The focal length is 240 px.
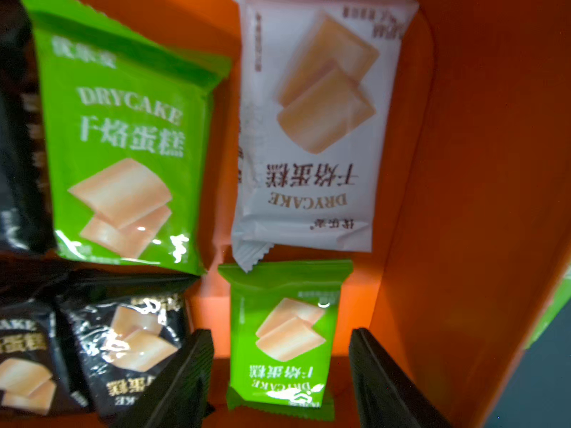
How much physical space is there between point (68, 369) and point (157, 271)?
0.175 ft

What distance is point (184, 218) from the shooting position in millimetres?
82

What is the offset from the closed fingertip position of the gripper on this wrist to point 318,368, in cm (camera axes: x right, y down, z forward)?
(1.5, 1.6, 1.6)

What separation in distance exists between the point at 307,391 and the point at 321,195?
0.296ft

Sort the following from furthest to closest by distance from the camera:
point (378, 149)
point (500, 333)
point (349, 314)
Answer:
point (349, 314) > point (378, 149) > point (500, 333)

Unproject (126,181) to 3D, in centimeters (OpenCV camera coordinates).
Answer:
(-5.2, -1.0, 7.5)

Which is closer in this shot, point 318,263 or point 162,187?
point 162,187

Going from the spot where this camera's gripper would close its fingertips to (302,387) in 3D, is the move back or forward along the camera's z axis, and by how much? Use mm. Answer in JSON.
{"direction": "forward", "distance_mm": 20}

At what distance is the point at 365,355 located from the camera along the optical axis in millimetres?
82

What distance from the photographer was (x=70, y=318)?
0.284 ft

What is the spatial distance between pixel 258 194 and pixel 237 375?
82 mm

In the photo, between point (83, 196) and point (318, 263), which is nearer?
point (83, 196)

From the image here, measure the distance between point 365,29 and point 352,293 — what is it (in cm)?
10.0

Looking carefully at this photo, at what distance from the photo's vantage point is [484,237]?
68 millimetres

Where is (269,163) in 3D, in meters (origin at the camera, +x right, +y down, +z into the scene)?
(-0.006, -0.016, 0.078)

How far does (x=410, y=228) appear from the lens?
0.100m

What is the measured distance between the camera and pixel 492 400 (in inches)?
2.60

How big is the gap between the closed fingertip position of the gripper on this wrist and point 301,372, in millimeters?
25

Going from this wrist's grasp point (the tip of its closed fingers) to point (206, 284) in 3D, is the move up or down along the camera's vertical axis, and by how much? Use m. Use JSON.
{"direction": "up", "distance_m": 0.020}

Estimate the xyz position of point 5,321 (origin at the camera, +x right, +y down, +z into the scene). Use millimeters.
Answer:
(-103, 36, 82)

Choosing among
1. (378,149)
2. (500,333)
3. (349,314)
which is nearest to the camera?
(500,333)

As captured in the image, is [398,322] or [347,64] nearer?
[347,64]

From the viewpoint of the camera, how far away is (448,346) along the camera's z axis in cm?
7.8

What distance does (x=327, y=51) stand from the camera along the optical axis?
7.0cm

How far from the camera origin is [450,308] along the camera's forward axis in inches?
3.09

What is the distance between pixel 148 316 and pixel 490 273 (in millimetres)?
115

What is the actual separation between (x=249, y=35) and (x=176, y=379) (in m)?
0.093
